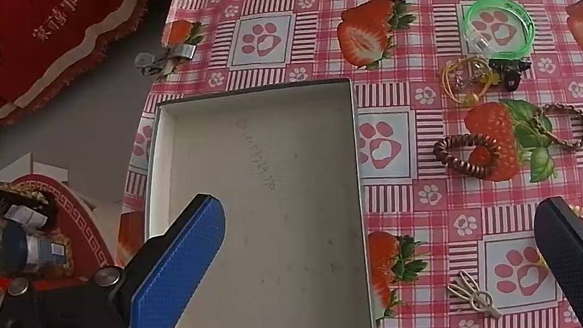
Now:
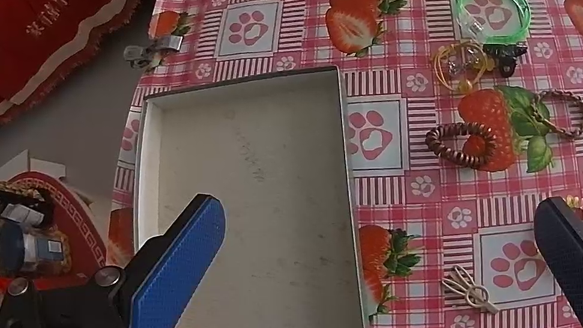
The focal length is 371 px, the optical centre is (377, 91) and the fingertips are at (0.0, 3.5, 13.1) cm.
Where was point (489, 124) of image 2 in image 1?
[494, 135]
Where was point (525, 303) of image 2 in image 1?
[527, 308]
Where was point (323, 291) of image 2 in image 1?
[331, 296]
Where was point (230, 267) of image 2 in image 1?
[237, 271]
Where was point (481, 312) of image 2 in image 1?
[485, 316]
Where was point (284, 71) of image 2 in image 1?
[297, 82]
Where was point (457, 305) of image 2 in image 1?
[461, 309]
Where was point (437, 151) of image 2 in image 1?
[444, 161]
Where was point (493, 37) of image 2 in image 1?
[499, 52]
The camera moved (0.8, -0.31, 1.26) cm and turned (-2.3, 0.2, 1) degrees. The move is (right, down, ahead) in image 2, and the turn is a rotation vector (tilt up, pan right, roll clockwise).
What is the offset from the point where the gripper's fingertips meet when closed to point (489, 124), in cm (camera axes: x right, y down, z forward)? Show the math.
In image 1: (494, 135)
Lens distortion: small
Without the rotation = (494, 135) rotated by (2.3, -0.2, -1) degrees = (493, 118)
Shift in y = 118 - 124 = -6 px, too small to triangulate
Depth by eye: about 31.9 cm
Right of the camera: about 10.0 cm
Down from the camera: about 2.9 cm
From the fingertips = (right, down, depth) - fingertips = (10.0, 2.9, 31.9) - (0.0, 3.5, 13.1) = (10.0, -0.6, 18.8) cm
Would closing now pinch that exact spot? no
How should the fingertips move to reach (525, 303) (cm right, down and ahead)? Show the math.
In image 1: (527, 308)
Lens distortion: too large to triangulate
Depth by eye: about 25.7 cm
Right of the camera: about 12.4 cm
Down from the camera: about 17.9 cm
From the fingertips = (right, down, depth) - fingertips = (12.4, 17.9, 25.7) - (0.0, 3.5, 13.1) = (12.4, 14.4, 12.6) cm
Would closing now pinch that exact spot? no
